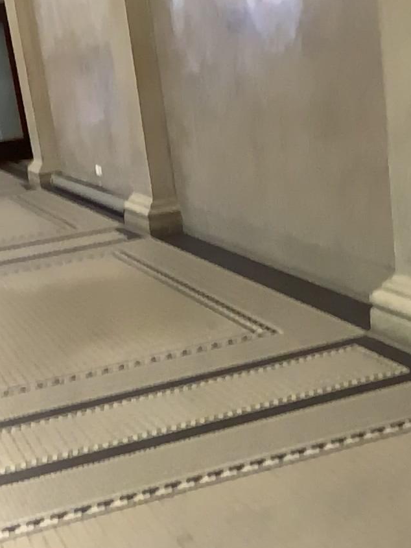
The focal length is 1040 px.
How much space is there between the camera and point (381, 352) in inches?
186

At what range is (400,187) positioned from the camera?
456cm

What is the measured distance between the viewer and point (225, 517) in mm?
3199

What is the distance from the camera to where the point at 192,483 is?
11.5 ft

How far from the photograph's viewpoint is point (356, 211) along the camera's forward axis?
16.4ft

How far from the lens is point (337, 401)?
414cm
